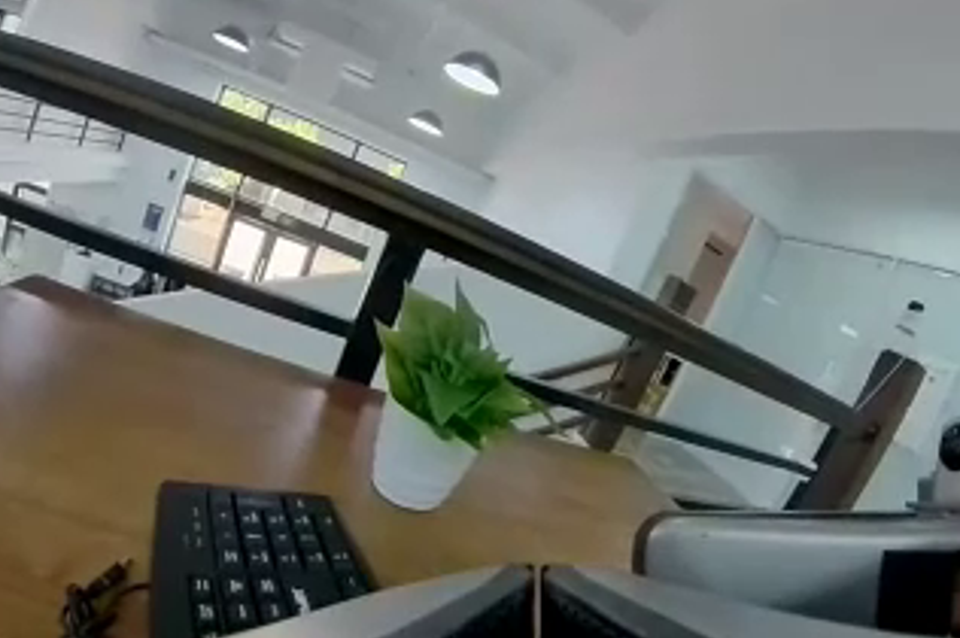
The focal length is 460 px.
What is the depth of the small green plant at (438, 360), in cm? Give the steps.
Real size ≈ 13.8 cm
Edges: (404, 307), (487, 438)
Size in pixels = √((487 − 404)² + (438 − 307)²) = 155 px
Distance from the camera = focal length × real size ÷ size in pixels = 460 × 13.8 ÷ 155 = 41.0 cm
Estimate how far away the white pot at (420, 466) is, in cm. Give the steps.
Real size ≈ 8.1 cm
Edges: (378, 442), (453, 489)
Size in pixels = √((453 − 378)² + (489 − 442)²) = 89 px
Distance from the camera = focal length × real size ÷ size in pixels = 460 × 8.1 ÷ 89 = 41.9 cm
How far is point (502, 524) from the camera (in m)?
0.46
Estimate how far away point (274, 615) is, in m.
0.22
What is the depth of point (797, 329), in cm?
370.9
